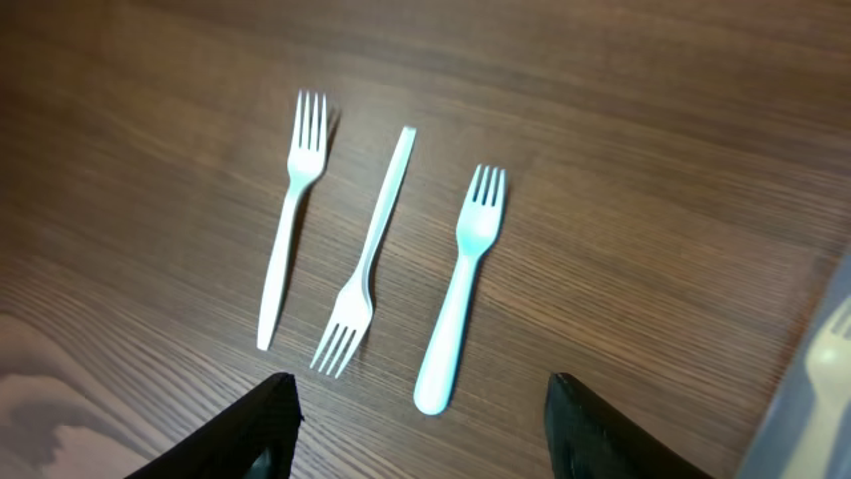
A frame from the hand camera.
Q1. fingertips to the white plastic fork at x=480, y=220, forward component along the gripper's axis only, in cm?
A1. 18.1 centimeters

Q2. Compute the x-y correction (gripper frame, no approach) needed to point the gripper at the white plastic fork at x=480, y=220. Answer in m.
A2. right 0.035 meters / down 0.037 meters

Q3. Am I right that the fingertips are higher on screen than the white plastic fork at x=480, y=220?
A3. no

